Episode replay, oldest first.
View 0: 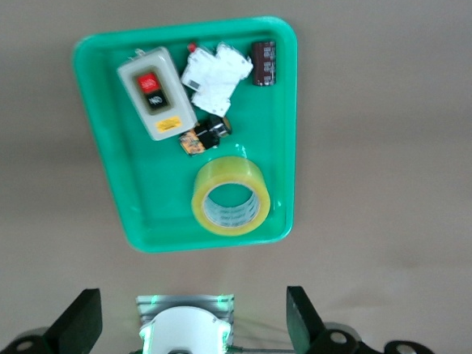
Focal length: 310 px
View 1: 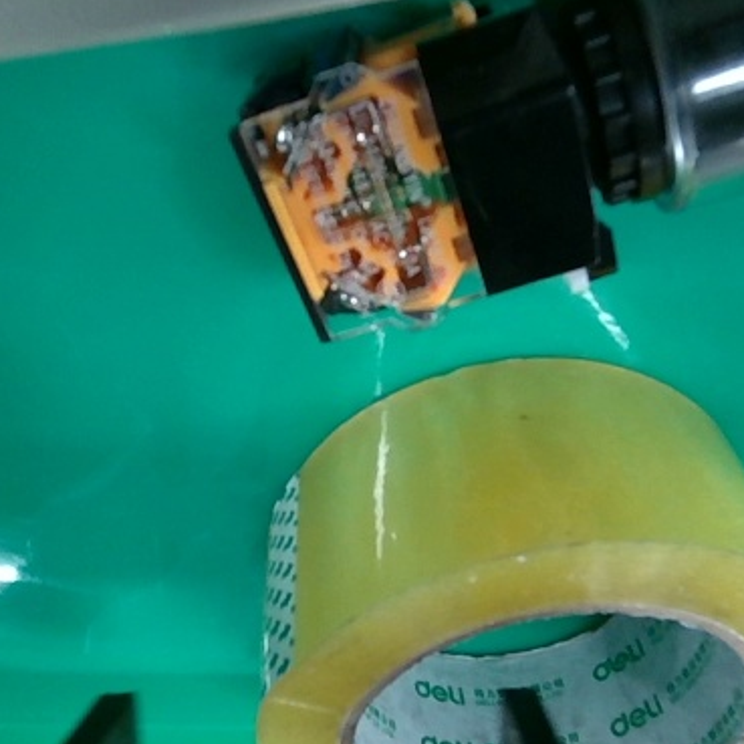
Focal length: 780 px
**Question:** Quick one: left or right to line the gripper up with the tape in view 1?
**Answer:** right

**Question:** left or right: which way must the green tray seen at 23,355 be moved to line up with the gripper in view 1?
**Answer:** right

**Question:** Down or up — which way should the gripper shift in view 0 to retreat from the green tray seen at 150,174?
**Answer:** down

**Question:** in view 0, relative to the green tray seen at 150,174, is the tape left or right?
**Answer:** right

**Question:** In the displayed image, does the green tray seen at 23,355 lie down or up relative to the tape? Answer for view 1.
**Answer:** up

